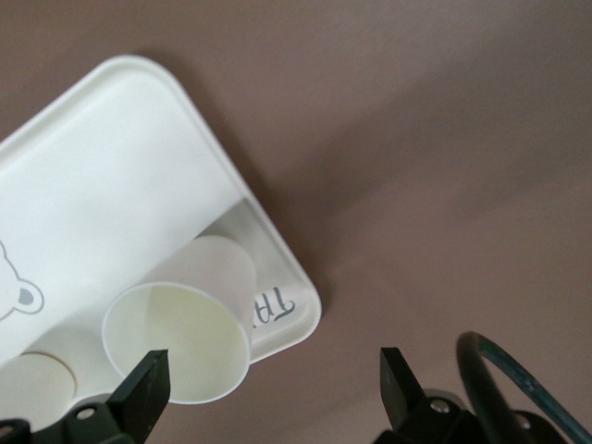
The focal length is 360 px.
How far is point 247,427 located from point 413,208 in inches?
9.56

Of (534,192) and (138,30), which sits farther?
(534,192)

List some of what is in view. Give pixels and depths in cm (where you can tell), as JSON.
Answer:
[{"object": "upright cup", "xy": [186, 334]}, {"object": "tray", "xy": [103, 194], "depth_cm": 24.0}]

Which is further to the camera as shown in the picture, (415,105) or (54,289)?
(54,289)

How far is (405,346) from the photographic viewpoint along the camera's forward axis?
27.8 cm

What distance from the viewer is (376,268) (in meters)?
0.26

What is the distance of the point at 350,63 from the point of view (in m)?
0.21

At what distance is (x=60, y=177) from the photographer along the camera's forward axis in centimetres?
23.6

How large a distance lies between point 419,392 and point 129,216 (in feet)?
0.69

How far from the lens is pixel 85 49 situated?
0.697 ft

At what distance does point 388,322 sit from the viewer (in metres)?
0.27

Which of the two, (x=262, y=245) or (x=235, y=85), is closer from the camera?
(x=235, y=85)

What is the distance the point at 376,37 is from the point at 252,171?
0.11 m

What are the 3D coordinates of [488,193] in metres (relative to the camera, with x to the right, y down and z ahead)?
(0.125, -0.019, 0.232)

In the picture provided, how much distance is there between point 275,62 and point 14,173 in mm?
188

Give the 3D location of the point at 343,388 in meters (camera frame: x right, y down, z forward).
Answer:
(0.038, 0.137, 0.297)

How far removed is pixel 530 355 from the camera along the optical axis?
27.6 centimetres

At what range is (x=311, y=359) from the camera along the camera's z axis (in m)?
0.29
